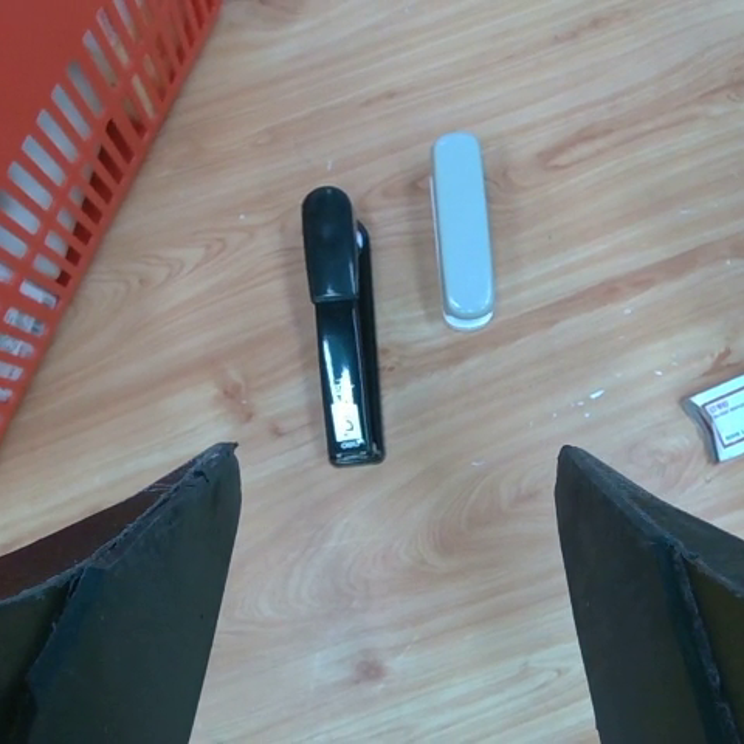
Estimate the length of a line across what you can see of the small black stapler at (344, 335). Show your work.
Actual span ~ 14.8 cm
Opposite edges: (331, 187), (356, 465)
Span in the image = sqrt((356 - 331)**2 + (465 - 187)**2) = 279 px
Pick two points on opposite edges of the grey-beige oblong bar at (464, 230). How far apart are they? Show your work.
Actual span ~ 2.9 cm
Opposite edges: (434, 234), (488, 228)
Span in the image = sqrt((488 - 434)**2 + (234 - 228)**2) = 54 px
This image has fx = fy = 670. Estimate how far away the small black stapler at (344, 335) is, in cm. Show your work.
Depth = focal length * actual span / span in the image = 670 * 14.8 / 279 = 35.5 cm
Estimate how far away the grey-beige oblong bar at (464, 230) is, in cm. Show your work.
Depth = focal length * actual span / span in the image = 670 * 2.9 / 54 = 36.0 cm
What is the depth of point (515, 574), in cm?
36.5
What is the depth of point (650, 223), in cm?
40.7
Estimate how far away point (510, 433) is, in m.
0.382
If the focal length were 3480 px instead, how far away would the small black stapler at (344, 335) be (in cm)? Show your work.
Depth = focal length * actual span / span in the image = 3480 * 14.8 / 279 = 184.6 cm
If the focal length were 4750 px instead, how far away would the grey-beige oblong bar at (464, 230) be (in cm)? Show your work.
Depth = focal length * actual span / span in the image = 4750 * 2.9 / 54 = 255.1 cm
